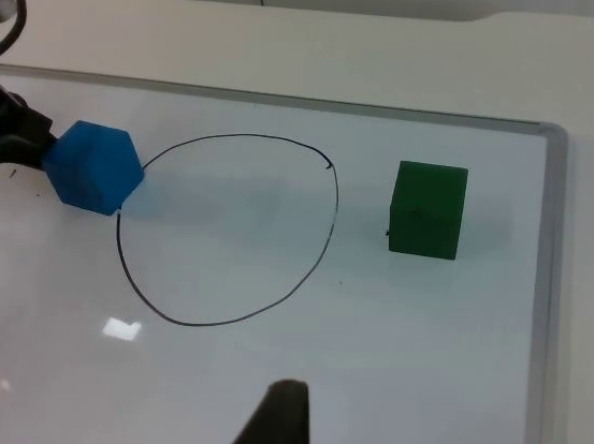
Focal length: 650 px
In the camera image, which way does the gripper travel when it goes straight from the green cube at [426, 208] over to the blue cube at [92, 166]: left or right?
left
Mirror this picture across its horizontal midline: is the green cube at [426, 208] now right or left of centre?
right
